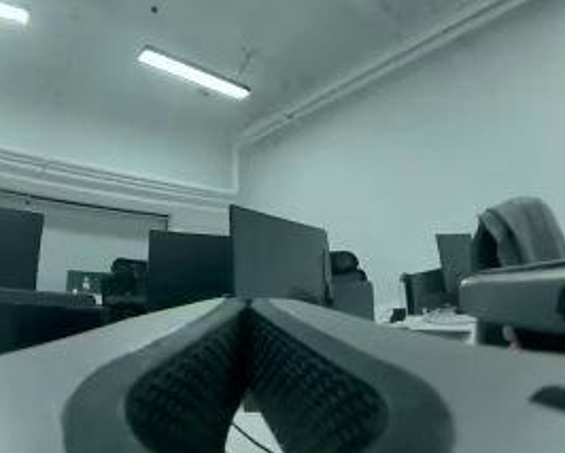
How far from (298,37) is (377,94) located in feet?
3.423

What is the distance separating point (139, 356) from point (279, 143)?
404.1 cm

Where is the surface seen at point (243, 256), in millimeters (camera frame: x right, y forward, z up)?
(-86, 729, -68)

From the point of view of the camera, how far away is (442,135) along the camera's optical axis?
2.702 m

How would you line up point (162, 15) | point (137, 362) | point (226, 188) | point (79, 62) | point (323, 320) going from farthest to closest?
point (226, 188)
point (79, 62)
point (162, 15)
point (323, 320)
point (137, 362)

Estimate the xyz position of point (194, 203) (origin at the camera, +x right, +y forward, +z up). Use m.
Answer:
(-1.123, 4.027, 0.275)

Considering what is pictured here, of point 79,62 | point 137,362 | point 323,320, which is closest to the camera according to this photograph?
point 137,362

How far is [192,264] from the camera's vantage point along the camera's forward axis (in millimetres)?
1156

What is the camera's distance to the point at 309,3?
2.548m

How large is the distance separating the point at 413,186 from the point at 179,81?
9.641 feet

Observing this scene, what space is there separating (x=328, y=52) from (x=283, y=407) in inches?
149.76

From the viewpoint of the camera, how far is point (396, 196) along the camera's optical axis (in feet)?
9.829

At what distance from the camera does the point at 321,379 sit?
85mm

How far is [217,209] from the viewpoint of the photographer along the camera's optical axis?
4276 millimetres

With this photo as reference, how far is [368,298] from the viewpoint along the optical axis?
1.489 m

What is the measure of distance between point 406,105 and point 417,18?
92.6 cm

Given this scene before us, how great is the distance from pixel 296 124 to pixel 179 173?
63.43 inches

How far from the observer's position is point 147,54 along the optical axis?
7.497ft

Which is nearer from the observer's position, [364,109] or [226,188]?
[364,109]

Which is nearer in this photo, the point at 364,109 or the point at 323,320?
the point at 323,320

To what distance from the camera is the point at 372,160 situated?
3.152m

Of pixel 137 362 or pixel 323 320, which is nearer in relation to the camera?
pixel 137 362

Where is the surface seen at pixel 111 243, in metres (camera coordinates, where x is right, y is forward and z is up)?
(-2.080, 3.692, -0.289)
